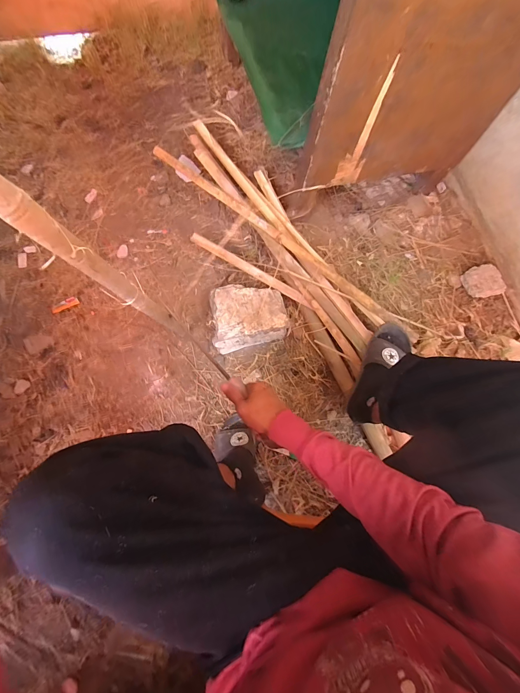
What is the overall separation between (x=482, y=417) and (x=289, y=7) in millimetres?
1365

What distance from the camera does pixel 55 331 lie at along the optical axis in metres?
0.873

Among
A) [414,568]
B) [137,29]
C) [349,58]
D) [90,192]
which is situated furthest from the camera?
[137,29]

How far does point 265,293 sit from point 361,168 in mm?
422

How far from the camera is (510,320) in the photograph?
902mm

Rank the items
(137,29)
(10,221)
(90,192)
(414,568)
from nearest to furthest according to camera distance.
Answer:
(10,221)
(414,568)
(90,192)
(137,29)

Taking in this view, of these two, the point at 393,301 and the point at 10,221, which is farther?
the point at 393,301

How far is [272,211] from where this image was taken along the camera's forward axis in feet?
3.019

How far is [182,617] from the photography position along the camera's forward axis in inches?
12.51

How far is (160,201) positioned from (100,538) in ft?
3.265

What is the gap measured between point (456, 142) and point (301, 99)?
464 mm

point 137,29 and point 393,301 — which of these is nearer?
point 393,301

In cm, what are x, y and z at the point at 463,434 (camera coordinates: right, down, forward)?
(26.0, 11.3, 38.5)

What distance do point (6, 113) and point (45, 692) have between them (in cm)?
164.4

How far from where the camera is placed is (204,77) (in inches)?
46.56

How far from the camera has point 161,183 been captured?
3.339ft

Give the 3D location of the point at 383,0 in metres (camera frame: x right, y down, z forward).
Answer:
(0.199, -0.555, 0.499)

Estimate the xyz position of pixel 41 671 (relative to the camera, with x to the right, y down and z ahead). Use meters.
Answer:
(-0.469, 0.697, 0.639)

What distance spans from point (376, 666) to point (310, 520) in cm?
35.4

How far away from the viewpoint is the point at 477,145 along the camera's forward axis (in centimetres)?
93.6

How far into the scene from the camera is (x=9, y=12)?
1156mm

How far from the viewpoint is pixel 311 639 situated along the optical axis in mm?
302

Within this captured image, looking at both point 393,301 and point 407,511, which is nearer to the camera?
point 407,511
